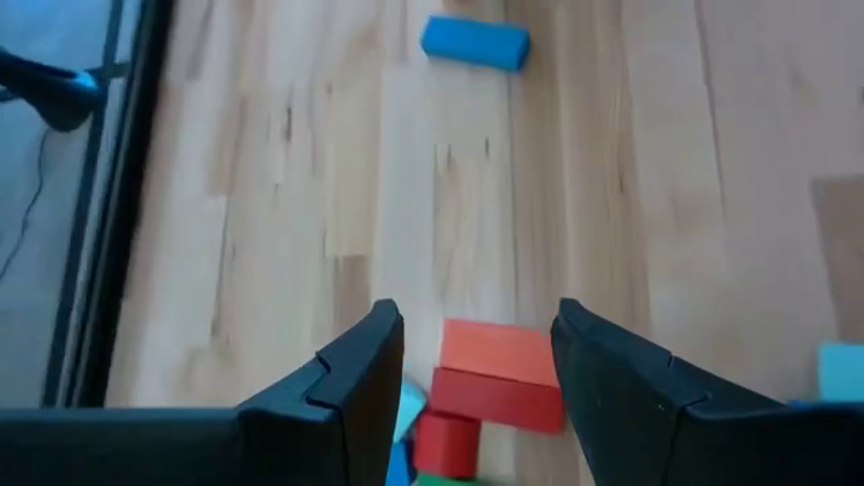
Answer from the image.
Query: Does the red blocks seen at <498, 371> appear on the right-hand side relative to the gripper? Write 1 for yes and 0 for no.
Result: 1
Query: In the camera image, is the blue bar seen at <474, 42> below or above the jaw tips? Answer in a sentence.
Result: In the camera image, the blue bar seen at <474, 42> is above the jaw tips.
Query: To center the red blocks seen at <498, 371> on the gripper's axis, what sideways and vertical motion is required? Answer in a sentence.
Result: The sideways and vertical offset from the gripper's axis to the red blocks seen at <498, 371> is 2.5cm right and 9.5cm down.
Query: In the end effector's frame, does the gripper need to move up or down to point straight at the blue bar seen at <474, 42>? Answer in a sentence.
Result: In the gripper frame, pointing straight at the blue bar seen at <474, 42> requires the gripper to move up.
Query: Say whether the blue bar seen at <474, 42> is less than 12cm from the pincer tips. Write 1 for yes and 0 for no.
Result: 0
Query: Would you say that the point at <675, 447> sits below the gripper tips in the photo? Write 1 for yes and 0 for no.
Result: 1.
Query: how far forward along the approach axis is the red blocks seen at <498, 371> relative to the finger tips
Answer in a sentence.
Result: The along-axis distance from the fingertips to the red blocks seen at <498, 371> works out to 11.1cm.
